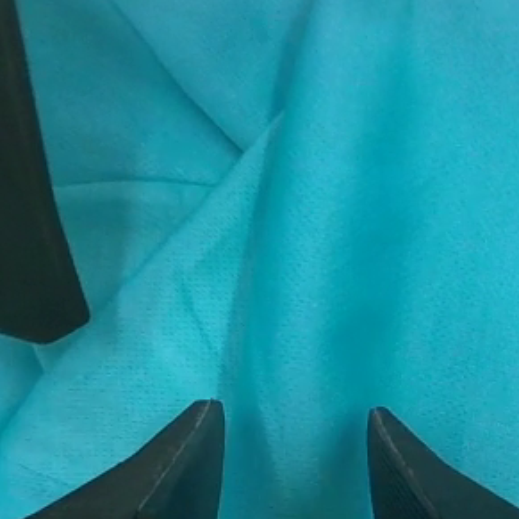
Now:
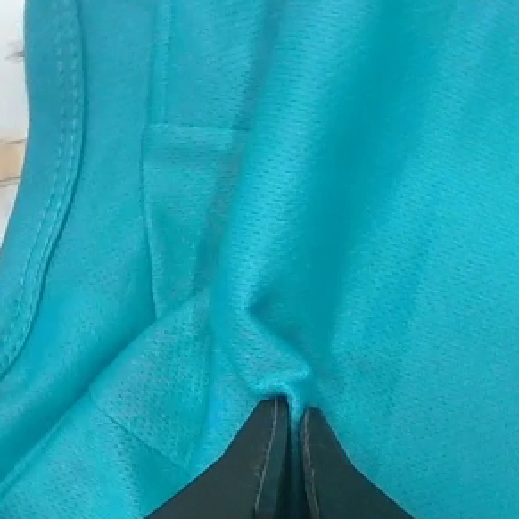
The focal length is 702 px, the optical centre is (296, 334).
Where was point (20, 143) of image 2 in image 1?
hidden
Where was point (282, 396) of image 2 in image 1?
moved
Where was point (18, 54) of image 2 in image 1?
hidden
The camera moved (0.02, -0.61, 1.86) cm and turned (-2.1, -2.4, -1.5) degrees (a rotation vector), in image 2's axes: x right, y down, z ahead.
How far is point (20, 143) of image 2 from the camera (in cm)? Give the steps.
In image 1: hidden, so can't triangulate
Depth by eye ≈ 16.6 cm
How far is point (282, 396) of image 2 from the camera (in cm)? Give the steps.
In image 1: it moved, so can't triangulate
Depth by eye ≈ 14.6 cm
